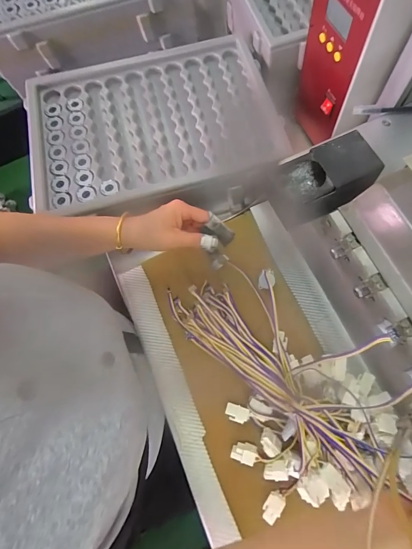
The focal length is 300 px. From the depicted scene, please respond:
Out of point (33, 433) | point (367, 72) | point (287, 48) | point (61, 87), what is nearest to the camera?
point (33, 433)

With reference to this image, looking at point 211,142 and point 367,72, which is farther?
point 211,142

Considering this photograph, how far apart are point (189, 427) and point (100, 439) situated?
203 mm

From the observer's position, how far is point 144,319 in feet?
1.58

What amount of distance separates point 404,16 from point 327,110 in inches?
6.34

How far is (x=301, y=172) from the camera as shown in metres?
0.33

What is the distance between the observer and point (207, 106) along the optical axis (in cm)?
49.1

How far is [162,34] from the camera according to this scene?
0.59 metres

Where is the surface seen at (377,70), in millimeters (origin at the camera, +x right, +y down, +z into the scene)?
(227, -270, 340)

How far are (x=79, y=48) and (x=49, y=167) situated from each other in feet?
0.98

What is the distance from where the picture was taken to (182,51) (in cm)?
51.6

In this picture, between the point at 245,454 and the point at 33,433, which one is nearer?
the point at 33,433

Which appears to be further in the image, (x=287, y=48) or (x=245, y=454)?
(x=287, y=48)

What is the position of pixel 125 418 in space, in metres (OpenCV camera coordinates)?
(-0.061, 0.111, 0.272)

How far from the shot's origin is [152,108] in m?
0.50

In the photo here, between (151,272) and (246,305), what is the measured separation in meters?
0.15

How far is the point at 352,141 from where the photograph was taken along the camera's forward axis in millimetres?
292

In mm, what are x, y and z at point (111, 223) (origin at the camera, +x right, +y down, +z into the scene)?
(-115, -67, 393)

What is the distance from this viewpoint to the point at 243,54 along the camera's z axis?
0.51 m

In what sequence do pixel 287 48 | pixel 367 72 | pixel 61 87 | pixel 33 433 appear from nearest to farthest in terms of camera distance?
pixel 33 433
pixel 367 72
pixel 287 48
pixel 61 87

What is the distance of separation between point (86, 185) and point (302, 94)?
1.490ft

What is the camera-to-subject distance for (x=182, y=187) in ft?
1.47

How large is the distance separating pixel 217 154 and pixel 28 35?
42.4cm
